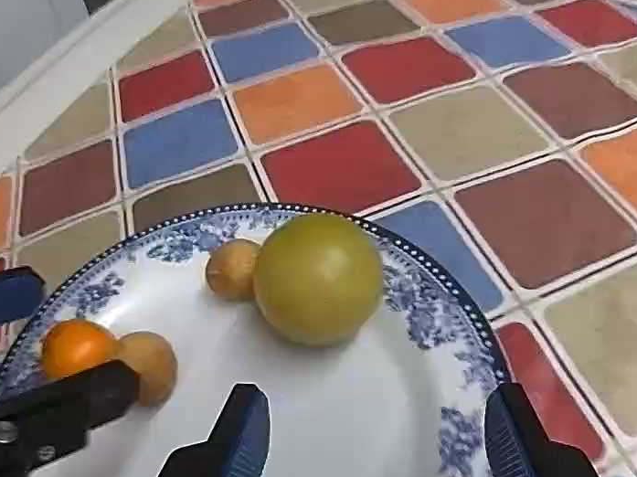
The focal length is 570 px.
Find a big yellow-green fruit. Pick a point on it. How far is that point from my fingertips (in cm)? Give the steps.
Where the fingertips would meet: at (381, 402), depth ≈ 12.9 cm
Big yellow-green fruit: at (320, 270), depth ≈ 19.7 cm
Forward = object depth − fingertip depth = 19.7 − 12.9 = 6.8 cm
Right of the fingertips ≈ -2.1 cm
Down from the fingertips ≈ -2.8 cm
Distance = √(forward² + right² + down²) = √(6.8² + (-2.1)² + (-2.8)²) = 7.6 cm
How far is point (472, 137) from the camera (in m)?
0.297
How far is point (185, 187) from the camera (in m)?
0.292
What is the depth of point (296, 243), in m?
0.199
